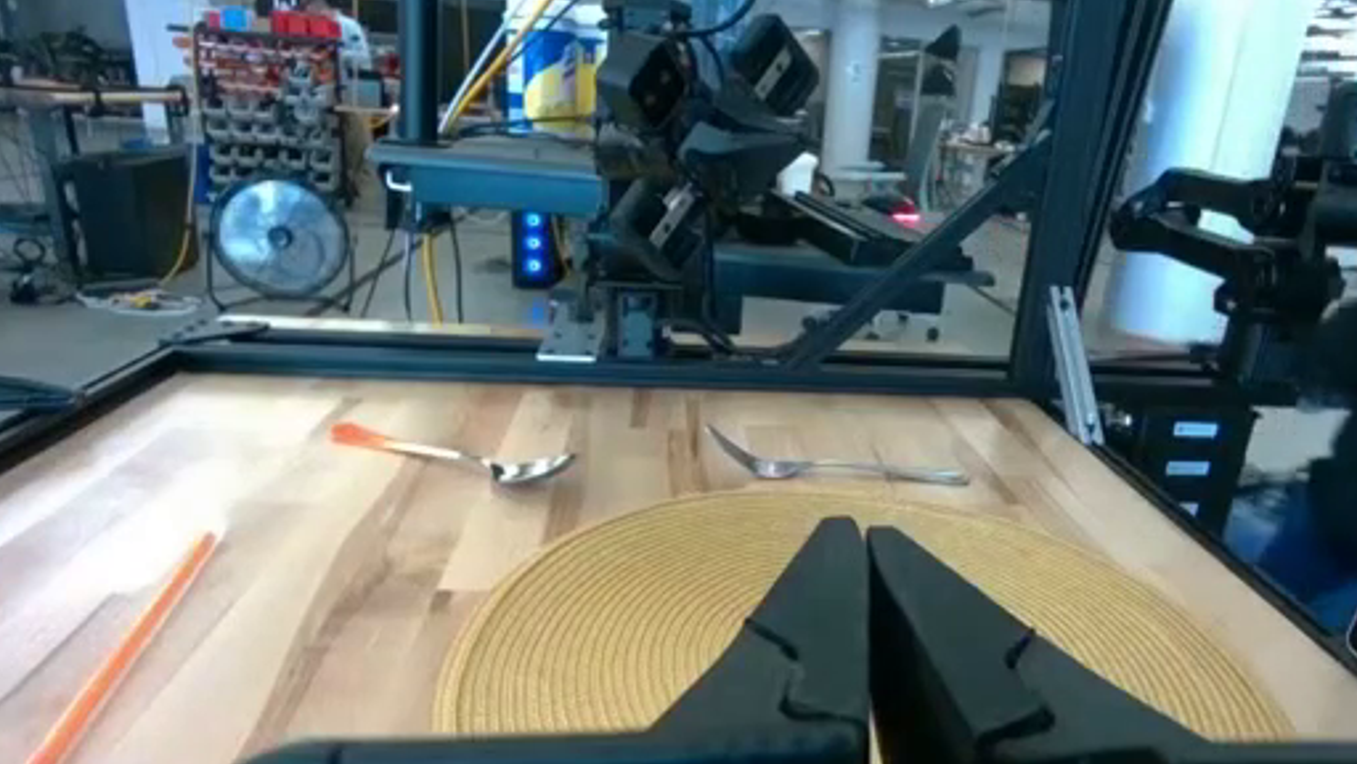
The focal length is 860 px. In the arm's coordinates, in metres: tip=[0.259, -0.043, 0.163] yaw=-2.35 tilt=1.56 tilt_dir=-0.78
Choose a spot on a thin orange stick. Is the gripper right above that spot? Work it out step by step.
Thin orange stick: pixel (49, 757)
Where the gripper would land: below the picture
Error right in the picture ≈ -0.221 m
Error up in the picture ≈ 0.104 m
Picture right, in the arm's axes = (cos(yaw), sin(yaw)) = (cos(-2.35), sin(-2.35)) = (-0.703, -0.711)
Picture up, in the arm's axes = (-sin(yaw), cos(yaw)) = (0.711, -0.703)
Move = error right * picture right + error up * picture up = -0.221 * (-0.703, -0.711) + 0.104 * (0.711, -0.703) = (0.229, 0.084) m
Goal = tip + move = (0.259, -0.043) + (0.229, 0.084) = (0.488, 0.041) m
Distance to move = sqrt(0.229^2 + 0.084^2) = 0.244 m
Lined up (within 0.02 m)? 0.244 >= 0.02, so no
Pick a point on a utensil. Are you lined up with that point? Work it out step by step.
Utensil: pixel (767, 468)
Where the gripper would land: below the picture
Error right in the picture ≈ -0.015 m
Error up in the picture ≈ 0.323 m
Picture right, in the arm's axes = (cos(yaw), sin(yaw)) = (cos(-2.35), sin(-2.35)) = (-0.703, -0.711)
Picture up, in the arm's axes = (-sin(yaw), cos(yaw)) = (0.711, -0.703)
Move = error right * picture right + error up * picture up = -0.015 * (-0.703, -0.711) + 0.323 * (0.711, -0.703) = (0.240, -0.216) m
Goal = tip + move = (0.259, -0.043) + (0.240, -0.216) = (0.499, -0.259) m
Distance to move = sqrt(0.240^2 + (-0.216)^2) = 0.323 m
Lined up (within 0.02 m)? 0.323 >= 0.02, so no
